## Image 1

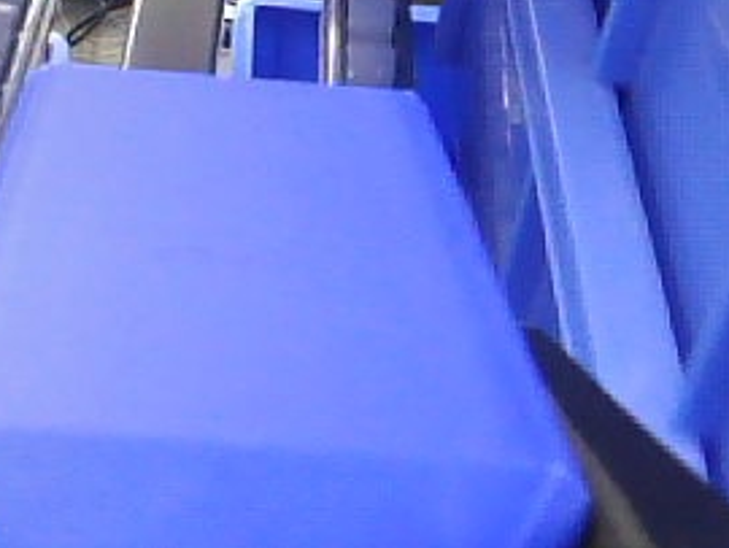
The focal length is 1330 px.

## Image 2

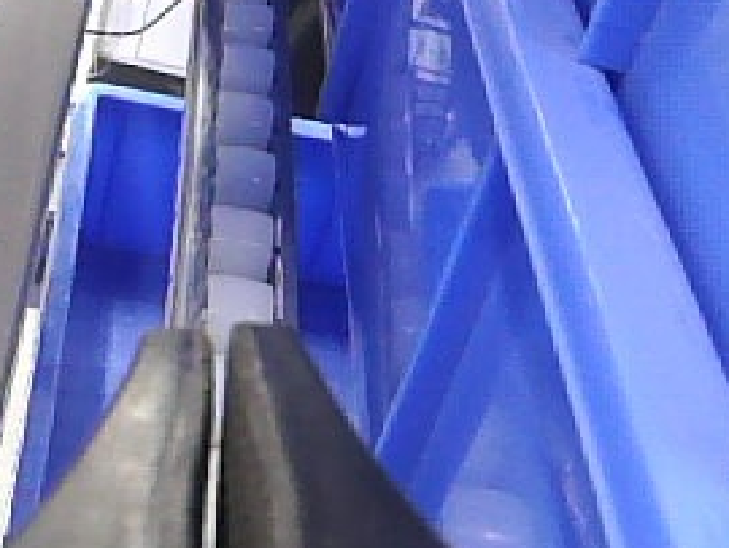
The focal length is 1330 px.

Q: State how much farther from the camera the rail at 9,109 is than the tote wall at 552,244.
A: Looks like 20.9 cm.
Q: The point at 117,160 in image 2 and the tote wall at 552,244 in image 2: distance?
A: Around 86.5 cm, point to point.
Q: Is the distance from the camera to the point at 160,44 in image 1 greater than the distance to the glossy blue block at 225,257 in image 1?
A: yes
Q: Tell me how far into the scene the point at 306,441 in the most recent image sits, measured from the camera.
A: Close to 9.4 cm.
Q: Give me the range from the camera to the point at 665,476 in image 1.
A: About 9.7 cm from the camera.
